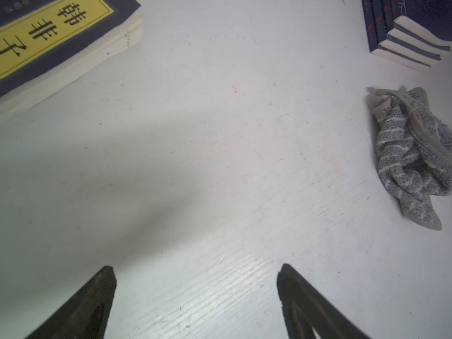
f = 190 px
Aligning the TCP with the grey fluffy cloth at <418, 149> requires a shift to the right.
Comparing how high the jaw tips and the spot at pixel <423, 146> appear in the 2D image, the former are lower.
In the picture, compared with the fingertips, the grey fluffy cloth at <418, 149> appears higher.
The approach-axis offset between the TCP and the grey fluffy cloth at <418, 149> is 5.8 in.
